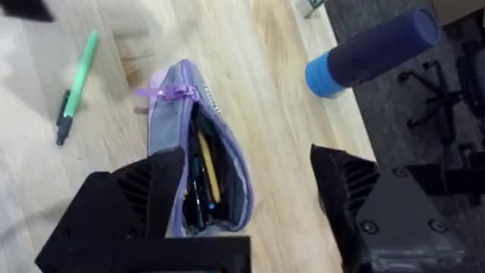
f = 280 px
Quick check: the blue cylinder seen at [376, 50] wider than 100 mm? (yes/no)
No.
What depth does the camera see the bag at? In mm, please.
Depth: 285 mm.
